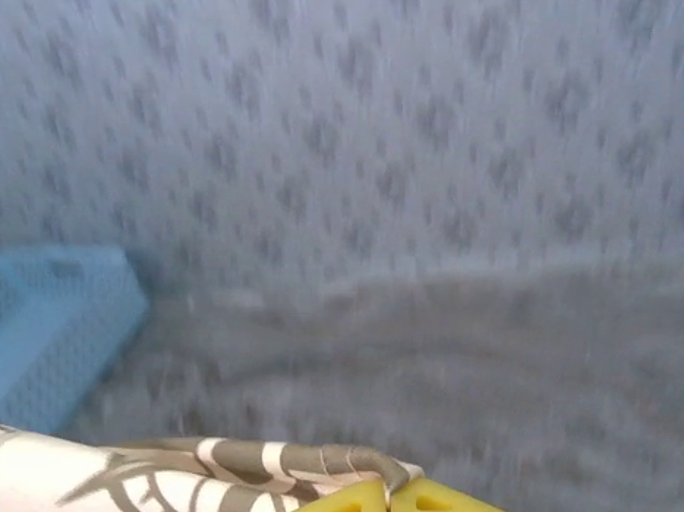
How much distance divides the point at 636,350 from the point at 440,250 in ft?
0.768

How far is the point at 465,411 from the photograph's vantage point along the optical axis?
0.481 meters

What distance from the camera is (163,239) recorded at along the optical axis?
730mm

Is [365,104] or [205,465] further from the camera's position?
[365,104]

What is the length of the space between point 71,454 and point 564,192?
515mm

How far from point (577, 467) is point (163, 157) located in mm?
513

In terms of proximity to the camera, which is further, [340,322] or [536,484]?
[340,322]

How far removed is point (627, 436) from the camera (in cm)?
41.7

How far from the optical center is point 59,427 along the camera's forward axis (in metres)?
0.617

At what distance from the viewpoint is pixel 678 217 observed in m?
0.534

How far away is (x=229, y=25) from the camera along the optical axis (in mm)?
522

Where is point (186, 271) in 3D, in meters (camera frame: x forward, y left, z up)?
(0.761, 0.201, -0.021)

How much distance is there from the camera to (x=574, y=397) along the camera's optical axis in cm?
45.6

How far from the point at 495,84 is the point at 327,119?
16.2 cm

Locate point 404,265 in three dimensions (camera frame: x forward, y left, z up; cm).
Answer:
(64.8, -7.2, -1.1)

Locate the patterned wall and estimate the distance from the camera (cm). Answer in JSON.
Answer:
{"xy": [394, 73], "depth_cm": 51.4}

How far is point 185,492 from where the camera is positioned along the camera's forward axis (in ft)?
0.369

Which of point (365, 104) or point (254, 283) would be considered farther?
point (254, 283)
